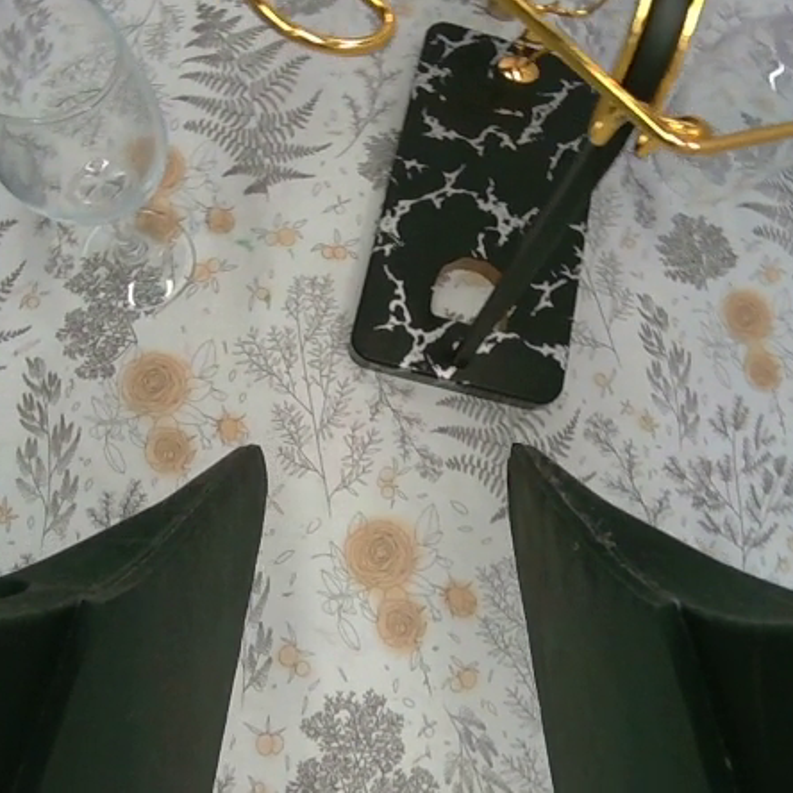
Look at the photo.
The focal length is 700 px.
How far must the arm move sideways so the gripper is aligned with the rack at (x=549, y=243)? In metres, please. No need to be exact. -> 0.07 to the right
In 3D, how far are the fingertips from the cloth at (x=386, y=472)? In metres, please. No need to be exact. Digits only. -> 0.29
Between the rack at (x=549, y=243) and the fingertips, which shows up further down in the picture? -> the fingertips
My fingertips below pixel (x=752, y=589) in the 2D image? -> no
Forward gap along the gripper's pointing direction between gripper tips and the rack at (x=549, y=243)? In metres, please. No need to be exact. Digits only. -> 0.15
